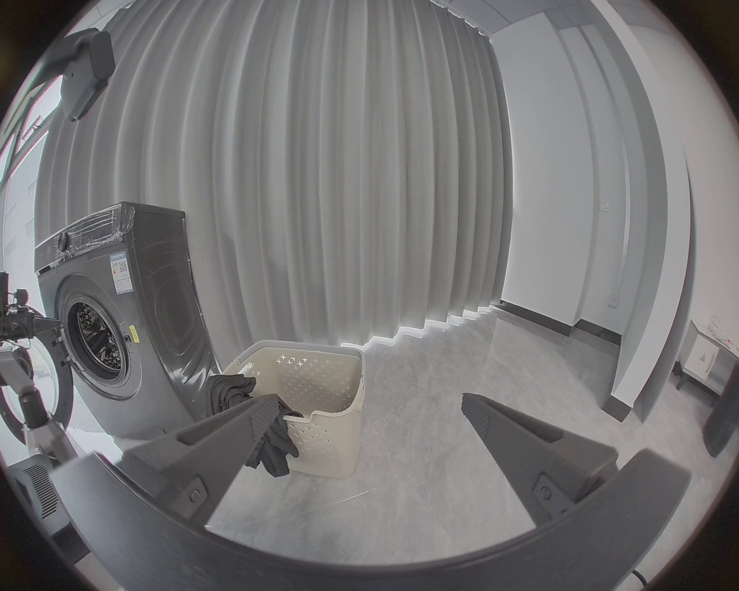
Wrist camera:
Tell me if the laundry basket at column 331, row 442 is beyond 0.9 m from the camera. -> no
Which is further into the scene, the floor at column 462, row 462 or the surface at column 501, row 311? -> the surface at column 501, row 311
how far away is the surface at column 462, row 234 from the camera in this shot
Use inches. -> ~50 in
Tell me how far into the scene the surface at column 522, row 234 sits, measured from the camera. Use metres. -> ~1.43 m
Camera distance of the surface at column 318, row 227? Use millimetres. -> ~893 mm
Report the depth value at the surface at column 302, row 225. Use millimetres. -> ~887 mm
